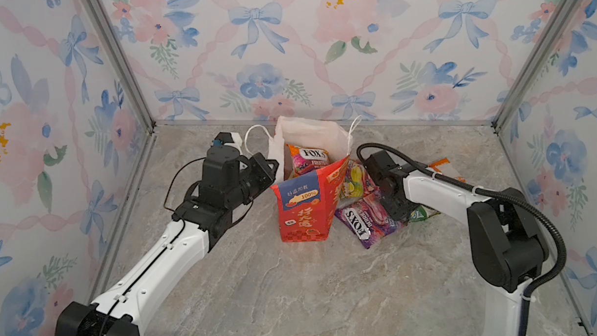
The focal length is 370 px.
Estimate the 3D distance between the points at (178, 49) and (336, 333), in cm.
86.2
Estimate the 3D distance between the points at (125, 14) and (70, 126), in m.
0.334
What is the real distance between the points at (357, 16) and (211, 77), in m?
0.468
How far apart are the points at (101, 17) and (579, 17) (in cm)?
121.4
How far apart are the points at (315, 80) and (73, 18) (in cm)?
65.0
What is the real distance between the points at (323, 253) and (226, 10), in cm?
68.9
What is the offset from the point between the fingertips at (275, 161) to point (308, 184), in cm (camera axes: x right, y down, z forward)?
7.3, 4.8, -3.9
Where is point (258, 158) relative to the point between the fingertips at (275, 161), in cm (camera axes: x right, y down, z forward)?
-2.4, -0.6, -10.2
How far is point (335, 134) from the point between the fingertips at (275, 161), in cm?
16.9
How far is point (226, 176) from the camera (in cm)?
62.9
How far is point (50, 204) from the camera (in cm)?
78.0
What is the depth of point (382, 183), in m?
0.771
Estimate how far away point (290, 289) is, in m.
0.885
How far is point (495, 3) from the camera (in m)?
0.954
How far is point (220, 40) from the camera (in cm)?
103.5
